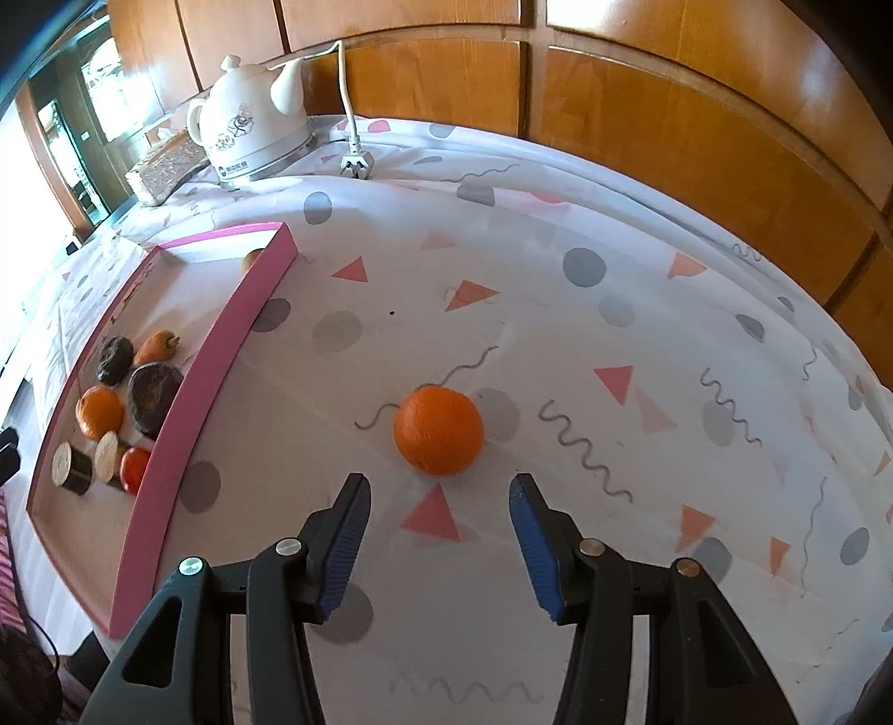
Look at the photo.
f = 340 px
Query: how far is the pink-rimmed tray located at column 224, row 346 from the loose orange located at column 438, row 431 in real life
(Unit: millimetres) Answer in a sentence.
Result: The 3D distance between the loose orange located at column 438, row 431 and the pink-rimmed tray located at column 224, row 346 comes to 145 millimetres.
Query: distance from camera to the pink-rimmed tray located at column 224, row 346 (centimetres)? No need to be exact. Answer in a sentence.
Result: The pink-rimmed tray located at column 224, row 346 appears at a camera distance of 18 centimetres.
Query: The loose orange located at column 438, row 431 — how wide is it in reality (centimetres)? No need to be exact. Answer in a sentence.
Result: For the loose orange located at column 438, row 431, the width is 4 centimetres.
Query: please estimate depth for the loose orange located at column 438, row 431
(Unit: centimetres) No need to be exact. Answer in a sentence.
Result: In this image, the depth of the loose orange located at column 438, row 431 is roughly 14 centimetres.
